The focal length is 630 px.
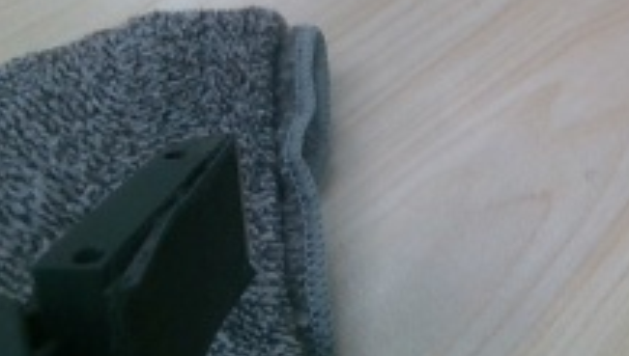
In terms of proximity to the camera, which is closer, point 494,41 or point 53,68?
point 53,68

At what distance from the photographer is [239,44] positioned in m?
0.166

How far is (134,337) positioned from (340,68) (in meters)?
0.135

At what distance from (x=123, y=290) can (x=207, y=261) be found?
0.065ft

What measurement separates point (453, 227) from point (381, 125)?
0.122 ft

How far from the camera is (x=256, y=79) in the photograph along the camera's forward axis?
16.1 cm

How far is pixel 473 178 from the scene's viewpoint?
0.172 m

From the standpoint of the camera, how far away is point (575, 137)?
0.569 feet

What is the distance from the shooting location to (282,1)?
0.207m

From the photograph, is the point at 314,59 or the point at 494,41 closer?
the point at 314,59

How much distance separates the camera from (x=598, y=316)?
0.497ft

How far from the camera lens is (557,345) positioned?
150 mm

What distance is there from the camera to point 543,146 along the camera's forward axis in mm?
173

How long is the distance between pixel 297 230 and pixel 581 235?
76mm

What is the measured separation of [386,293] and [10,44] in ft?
0.460

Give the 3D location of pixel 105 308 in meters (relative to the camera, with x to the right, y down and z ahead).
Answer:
(-0.020, 0.013, 0.068)

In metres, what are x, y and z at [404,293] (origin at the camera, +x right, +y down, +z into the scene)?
(0.023, 0.029, 0.160)

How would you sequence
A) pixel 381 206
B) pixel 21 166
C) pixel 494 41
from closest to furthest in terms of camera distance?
1. pixel 21 166
2. pixel 381 206
3. pixel 494 41

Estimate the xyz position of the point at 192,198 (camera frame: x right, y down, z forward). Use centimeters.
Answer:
(-1.5, 0.2, 8.3)

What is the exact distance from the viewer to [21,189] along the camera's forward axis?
0.484 feet

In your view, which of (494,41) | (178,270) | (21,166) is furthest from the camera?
(494,41)

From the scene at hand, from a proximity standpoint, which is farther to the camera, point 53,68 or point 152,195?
point 53,68
